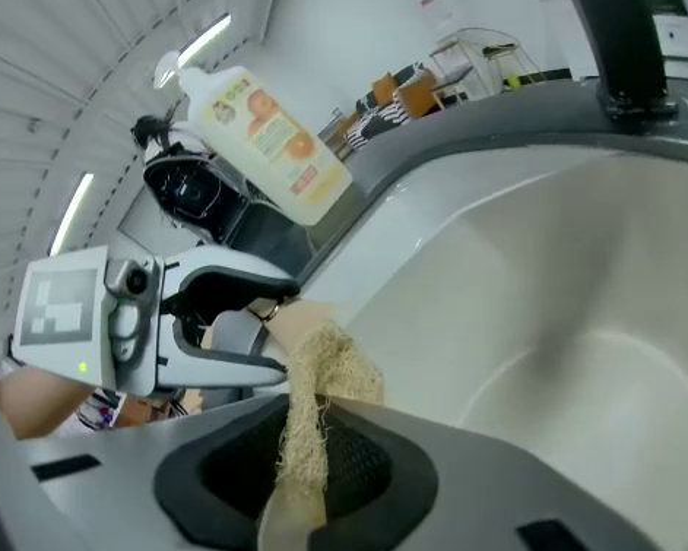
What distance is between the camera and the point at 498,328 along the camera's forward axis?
0.15 metres

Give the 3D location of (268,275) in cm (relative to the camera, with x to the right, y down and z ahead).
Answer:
(-5.9, 0.0, 16.5)

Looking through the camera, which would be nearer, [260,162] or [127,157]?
[260,162]

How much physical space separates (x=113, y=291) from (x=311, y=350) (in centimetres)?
13.2

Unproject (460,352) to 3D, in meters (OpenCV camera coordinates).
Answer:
(0.086, 0.054, 0.148)

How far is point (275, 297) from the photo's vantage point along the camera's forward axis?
0.18m

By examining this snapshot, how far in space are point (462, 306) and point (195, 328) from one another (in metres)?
0.20

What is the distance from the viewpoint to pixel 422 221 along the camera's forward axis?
19.9 cm

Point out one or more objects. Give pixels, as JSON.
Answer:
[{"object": "tap", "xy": [621, 25]}]

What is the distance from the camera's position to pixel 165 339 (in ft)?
0.38

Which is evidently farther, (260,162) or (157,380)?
(260,162)

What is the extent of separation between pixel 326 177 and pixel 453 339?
242 millimetres

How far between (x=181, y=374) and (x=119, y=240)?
507.1 centimetres

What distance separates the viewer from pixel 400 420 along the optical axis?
0.256ft

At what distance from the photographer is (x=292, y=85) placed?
3.00 meters

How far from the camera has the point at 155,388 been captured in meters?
0.10

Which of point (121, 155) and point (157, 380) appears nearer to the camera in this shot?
point (157, 380)

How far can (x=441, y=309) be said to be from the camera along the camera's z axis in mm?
147
